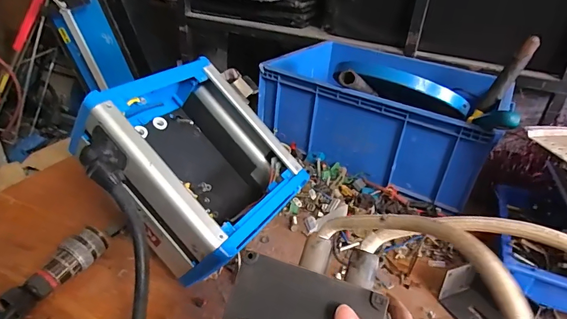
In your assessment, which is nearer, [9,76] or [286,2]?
[286,2]

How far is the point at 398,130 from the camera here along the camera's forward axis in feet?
2.20

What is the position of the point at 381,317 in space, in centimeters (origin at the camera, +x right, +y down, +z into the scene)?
(7.9, 12.6, 29.9)

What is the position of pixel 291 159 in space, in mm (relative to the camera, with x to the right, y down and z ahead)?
(12, 0, 581)

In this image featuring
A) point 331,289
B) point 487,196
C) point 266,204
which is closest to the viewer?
point 331,289

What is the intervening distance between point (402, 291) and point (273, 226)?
0.23m

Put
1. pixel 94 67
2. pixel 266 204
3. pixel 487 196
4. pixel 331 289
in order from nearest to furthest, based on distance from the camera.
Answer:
1. pixel 331 289
2. pixel 266 204
3. pixel 487 196
4. pixel 94 67

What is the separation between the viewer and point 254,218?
0.49 m

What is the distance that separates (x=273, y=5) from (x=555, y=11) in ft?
2.19

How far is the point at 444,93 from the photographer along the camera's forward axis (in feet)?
2.35

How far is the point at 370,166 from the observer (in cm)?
74.1

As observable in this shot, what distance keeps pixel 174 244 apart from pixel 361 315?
267mm

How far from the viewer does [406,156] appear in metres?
0.69

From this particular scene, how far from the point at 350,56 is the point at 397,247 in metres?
0.56

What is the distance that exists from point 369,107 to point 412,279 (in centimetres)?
30.5

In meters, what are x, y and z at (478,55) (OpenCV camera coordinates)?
(0.469, -0.249, 0.893)

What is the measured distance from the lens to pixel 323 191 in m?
0.71

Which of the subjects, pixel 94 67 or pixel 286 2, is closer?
pixel 286 2

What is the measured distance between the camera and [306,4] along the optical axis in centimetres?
109.0

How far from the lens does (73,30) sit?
122.6cm

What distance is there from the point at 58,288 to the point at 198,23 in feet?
4.30

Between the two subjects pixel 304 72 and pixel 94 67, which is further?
pixel 94 67

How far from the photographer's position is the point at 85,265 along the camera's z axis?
52.6 centimetres
